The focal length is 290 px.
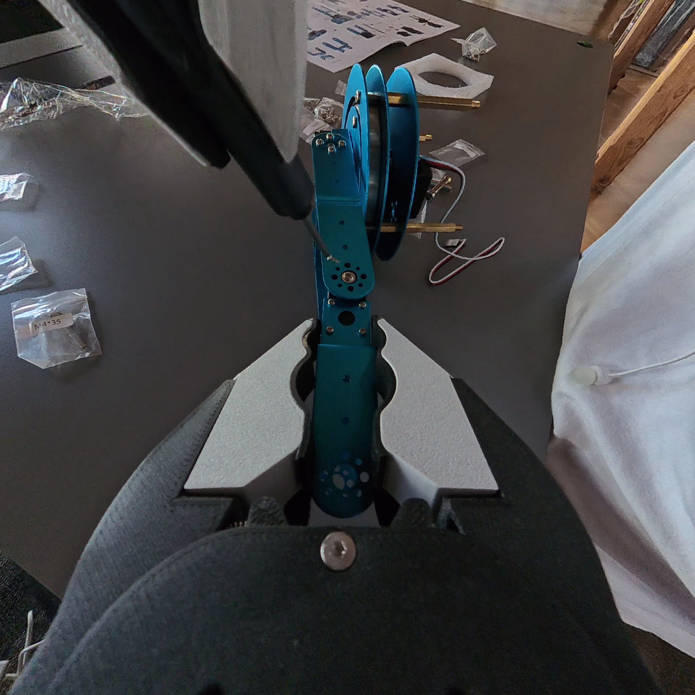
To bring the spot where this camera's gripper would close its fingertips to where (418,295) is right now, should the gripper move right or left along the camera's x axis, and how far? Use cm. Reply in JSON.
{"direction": "right", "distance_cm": 6.0}

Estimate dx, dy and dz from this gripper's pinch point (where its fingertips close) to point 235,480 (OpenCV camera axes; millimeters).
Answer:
(-25, 44, -88)

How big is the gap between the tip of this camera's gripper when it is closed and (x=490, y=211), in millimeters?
259

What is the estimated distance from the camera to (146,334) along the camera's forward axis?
20.2cm

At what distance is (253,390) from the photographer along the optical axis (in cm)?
9.0

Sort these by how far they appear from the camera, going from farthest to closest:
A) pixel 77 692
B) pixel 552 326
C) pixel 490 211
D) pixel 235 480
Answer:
pixel 490 211
pixel 552 326
pixel 235 480
pixel 77 692

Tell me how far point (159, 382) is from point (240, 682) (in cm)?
18.5

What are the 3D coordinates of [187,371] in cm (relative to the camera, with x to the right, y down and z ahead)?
(-10.6, 1.6, 19.2)

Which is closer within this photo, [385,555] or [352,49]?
[385,555]

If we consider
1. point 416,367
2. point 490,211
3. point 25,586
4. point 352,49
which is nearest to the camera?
point 416,367

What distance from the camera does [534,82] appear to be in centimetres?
50.8

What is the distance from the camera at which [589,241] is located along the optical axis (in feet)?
6.61

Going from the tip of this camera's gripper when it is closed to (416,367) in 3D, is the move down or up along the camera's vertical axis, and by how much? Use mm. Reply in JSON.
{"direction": "down", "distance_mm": 21}

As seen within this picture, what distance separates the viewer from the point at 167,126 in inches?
2.67

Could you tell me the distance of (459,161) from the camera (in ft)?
1.16

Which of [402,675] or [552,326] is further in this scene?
[552,326]

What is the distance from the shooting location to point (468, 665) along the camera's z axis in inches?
1.53

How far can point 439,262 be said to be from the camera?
0.865ft

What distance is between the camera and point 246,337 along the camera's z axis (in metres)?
0.21

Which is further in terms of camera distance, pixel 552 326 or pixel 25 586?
pixel 25 586

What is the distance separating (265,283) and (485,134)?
0.39 meters

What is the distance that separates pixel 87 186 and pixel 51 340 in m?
0.17

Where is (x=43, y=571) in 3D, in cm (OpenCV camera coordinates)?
(-14.3, 10.5, 13.7)

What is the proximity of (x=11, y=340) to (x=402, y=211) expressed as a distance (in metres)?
0.26

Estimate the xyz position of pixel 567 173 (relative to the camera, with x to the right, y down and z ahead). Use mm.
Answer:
(279, -220, 369)

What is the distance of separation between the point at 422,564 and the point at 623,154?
314.4 cm

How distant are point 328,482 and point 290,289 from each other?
0.549ft
